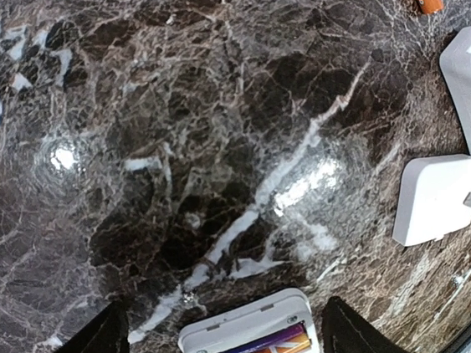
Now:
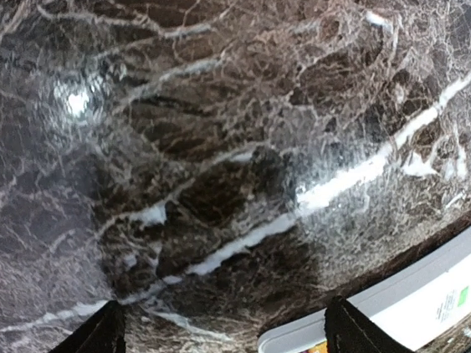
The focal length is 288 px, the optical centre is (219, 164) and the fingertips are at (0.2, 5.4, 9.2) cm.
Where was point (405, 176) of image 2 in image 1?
[238, 280]
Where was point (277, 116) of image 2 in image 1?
[88, 276]
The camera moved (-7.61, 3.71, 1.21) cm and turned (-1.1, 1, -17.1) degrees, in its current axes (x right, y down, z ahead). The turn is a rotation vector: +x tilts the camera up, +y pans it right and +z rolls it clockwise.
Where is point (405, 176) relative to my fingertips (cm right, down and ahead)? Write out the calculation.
Same point in image 1: (238, 280)
Lens distortion: too large to triangulate
Depth ≈ 9.1 cm
Right of the camera ≈ 6.8 cm
Down from the camera ≈ 0.4 cm
From the fingertips = (right, down, depth) - fingertips = (6.8, 0.4, 9.1) - (0.2, 5.4, 9.2) = (6.6, -5.0, -0.1) cm
Is that point where the fingertips would close? no
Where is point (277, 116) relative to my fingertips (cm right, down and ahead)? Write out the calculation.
Same point in image 1: (88, 276)
Lens distortion: too large to triangulate
Depth ≈ 8.1 cm
Right of the camera = (x - centre x) · depth / focal length = (277 - 219) · 8.1 / 288 = 1.6 cm
Down from the camera = (y - centre y) · depth / focal length = (116 - 164) · 8.1 / 288 = -1.3 cm
From the fingertips = (right, down, depth) - fingertips = (1.6, -1.3, 8.1) - (0.2, 5.4, 9.2) = (1.4, -6.7, -1.1) cm
Is that point where the fingertips would close? no
